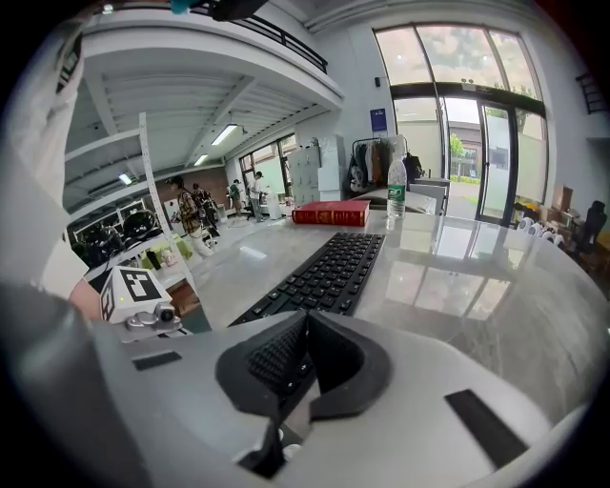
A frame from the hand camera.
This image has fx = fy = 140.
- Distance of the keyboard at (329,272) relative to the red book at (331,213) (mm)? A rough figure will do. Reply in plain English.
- ~283 millimeters
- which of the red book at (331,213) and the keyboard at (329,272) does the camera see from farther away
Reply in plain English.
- The red book is further.
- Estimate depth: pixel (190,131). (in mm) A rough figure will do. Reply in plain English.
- Maybe 2319 millimeters.
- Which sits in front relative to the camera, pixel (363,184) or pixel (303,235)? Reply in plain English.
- Looks like pixel (303,235).
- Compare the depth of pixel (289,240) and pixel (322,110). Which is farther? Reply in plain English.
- Pixel (322,110), I'd say.
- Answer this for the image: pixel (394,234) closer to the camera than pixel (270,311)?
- no
